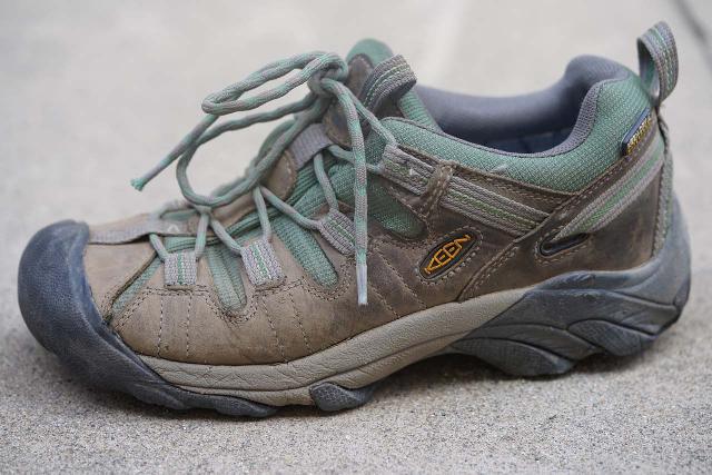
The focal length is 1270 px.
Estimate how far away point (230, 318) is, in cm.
52.3
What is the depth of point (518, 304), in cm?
54.2
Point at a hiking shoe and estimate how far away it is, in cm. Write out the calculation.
Location: (379, 240)
Edge pixels: (23, 313), (669, 179)
Apparent size = sqrt((669 - 23)**2 + (313 - 179)**2) = 660 px
True size ~ 27.5 cm
Distance = focal length * true size / apparent size = 1270 * 27.5 / 660 = 52.9 cm
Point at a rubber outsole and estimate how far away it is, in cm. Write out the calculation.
Location: (496, 342)
Edge pixels: (29, 325), (680, 308)
Apparent size = sqrt((680 - 29)**2 + (325 - 308)**2) = 651 px
True size ~ 28.0 cm
Distance = focal length * true size / apparent size = 1270 * 28.0 / 651 = 54.6 cm
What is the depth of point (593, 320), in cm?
55.8
